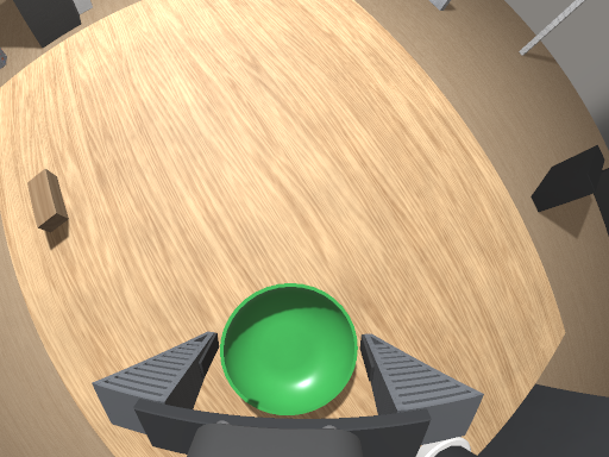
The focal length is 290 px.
How far in the gripper's pointing direction does the block @ x=46, y=201 lie beyond the fingertips (inches)?
Answer: 3.0 inches.
Figure out the distance from the fingertips to the bowl @ x=288, y=349. Answer in inches.
Answer: 4.6 inches.
Is the gripper currently to the right of the block @ x=46, y=201, so that it must move left?
Answer: Yes.
Estimate how much forward motion is left before the fingertips draw level with the surface at x=96, y=274. Answer in inches.
Answer: 3.3 inches.
Looking at the wrist feed, should the fingers be moved up or down to point at the block @ x=46, y=201?
Answer: Up.
From the fingertips, how far forward (along the gripper axis) is the surface at x=515, y=256 (inches)?
Answer: 7.5 inches.
